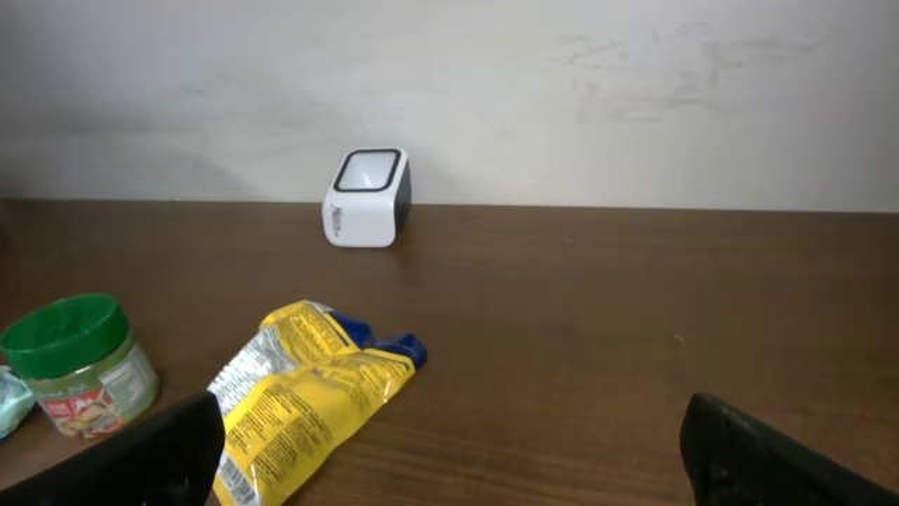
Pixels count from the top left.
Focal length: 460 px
**In a mirror-image copy of this photo, is the green lid to the right or left of the yellow packet at column 311, row 378?**
Right

**To grab the green lid, should the operator jog the gripper to the left or right, as seen in the camera image?**
Left

**If one sentence says the yellow packet at column 311, row 378 is not left of centre and another says the yellow packet at column 311, row 378 is not right of centre, which sentence is correct, the second or the first?**
The second

